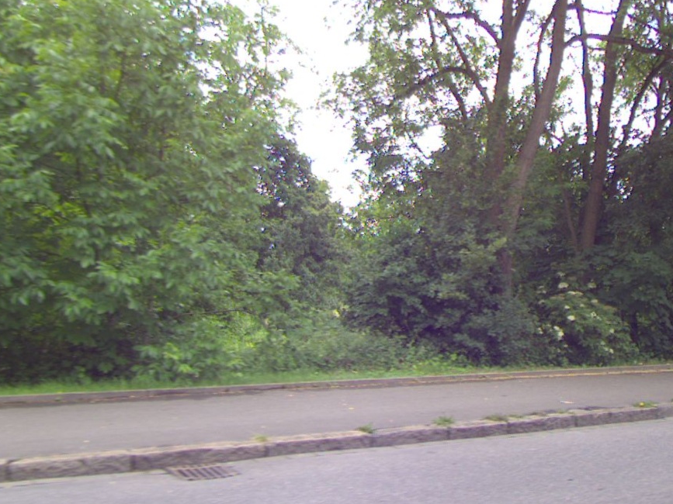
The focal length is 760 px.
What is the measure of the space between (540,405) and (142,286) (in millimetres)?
5249

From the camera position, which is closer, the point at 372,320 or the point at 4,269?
the point at 4,269

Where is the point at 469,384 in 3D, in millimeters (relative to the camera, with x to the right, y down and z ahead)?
(1818, 1747, 10333)

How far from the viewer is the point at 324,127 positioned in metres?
17.7

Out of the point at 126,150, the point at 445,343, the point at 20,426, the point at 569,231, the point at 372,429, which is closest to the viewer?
the point at 20,426

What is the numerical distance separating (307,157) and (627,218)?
40333mm

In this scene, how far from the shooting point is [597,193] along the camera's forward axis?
16.7 meters

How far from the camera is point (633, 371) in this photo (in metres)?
12.4

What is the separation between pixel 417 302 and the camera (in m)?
13.4

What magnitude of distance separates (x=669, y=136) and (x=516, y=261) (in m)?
3.88

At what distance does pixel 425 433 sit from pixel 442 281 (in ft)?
16.4

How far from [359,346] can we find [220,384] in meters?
3.33

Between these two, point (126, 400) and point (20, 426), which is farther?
point (126, 400)

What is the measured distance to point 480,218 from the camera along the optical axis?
13.7 m

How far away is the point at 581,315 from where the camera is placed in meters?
13.6

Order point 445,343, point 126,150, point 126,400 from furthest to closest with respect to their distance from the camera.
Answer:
1. point 445,343
2. point 126,150
3. point 126,400

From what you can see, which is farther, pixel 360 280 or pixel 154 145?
pixel 360 280

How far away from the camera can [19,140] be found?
9.79m

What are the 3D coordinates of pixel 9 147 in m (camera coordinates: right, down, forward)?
(-3.88, -1.19, 9.27)

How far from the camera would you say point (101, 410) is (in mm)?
7814

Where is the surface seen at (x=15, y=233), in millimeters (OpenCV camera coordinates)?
(-4058, -214, 9830)

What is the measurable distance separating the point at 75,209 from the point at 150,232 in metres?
2.05

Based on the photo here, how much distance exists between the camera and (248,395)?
29.5 feet
